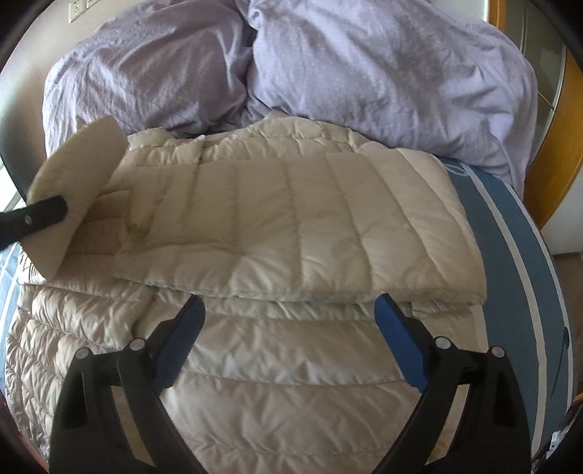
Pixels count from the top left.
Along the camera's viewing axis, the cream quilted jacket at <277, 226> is 17 cm out.
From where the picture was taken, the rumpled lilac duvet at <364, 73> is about 22 cm away.
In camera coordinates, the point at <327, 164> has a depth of 21 cm.
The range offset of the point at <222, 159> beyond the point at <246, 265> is 9 cm.
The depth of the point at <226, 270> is 15 cm.
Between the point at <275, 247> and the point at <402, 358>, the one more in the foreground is the point at <402, 358>.
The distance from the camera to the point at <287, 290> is 14 cm.
